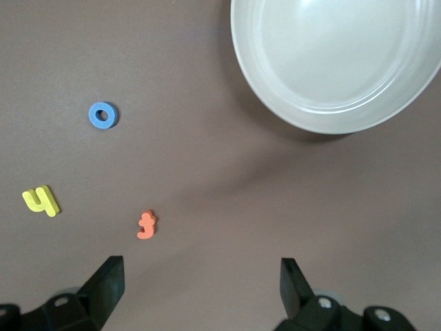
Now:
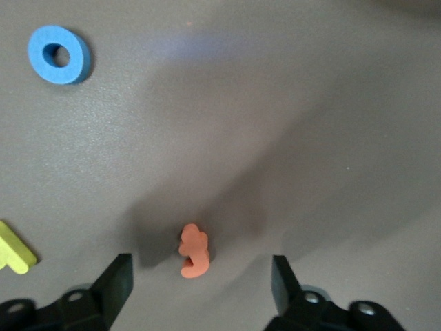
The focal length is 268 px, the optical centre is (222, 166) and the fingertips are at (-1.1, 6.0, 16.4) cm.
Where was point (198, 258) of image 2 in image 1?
[148, 228]
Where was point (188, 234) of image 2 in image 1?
[145, 215]
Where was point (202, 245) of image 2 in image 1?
[152, 222]
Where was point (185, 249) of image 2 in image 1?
[142, 223]
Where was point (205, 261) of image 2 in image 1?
[152, 231]
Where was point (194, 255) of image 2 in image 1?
[146, 227]
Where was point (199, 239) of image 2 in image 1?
[150, 219]
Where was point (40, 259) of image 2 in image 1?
[62, 211]
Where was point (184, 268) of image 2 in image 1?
[139, 233]
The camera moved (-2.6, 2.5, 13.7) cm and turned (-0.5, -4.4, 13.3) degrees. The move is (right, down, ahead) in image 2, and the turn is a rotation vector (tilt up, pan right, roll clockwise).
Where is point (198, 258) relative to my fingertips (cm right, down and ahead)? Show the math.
Same point in image 1: (148, 228)
Lens distortion: small
Corrected for the turn = (148, 228) rotated by (0.5, 4.4, -13.3) degrees = (185, 237)
Shift in y = 237 − 258 = -21 px
Pixels from centre = 237 − 166 = 71 px
Depth = (focal length × move down − pixels from centre × move ahead) / shift = (268 × 2.5 − 71 × 13.7) / (-21) = (670 − 972.7) / (-21) = -302.7 / (-21) = 14.4 cm
Right of the camera = (x − centre x) × depth / focal length = (198 − 222) × 14.4 / 268 = -1.3 cm
Down from the camera = (y − centre y) × depth / focal length = (258 − 166) × 14.4 / 268 = 4.9 cm
From the fingertips = (right, down, depth) − fingertips = (-1.3, 4.9, 14.4) − (-1.1, 6.0, 16.4) = (-0.2, -1.1, -2.0) cm
Between the fingers? maybe
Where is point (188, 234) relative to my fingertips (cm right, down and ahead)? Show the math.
Same point in image 1: (145, 215)
Lens distortion: small, but the parallax is too slight for a reliable depth
Depth ≈ 14.9 cm
Right of the camera = (x − centre x) × depth / focal length = (188 − 222) × 14.9 / 268 = -1.9 cm
Down from the camera = (y − centre y) × depth / focal length = (234 − 166) × 14.9 / 268 = 3.8 cm
From the fingertips = (right, down, depth) − fingertips = (-1.9, 3.8, 14.9) − (-1.1, 6.0, 16.4) = (-0.8, -2.2, -1.5) cm
Between the fingers? no
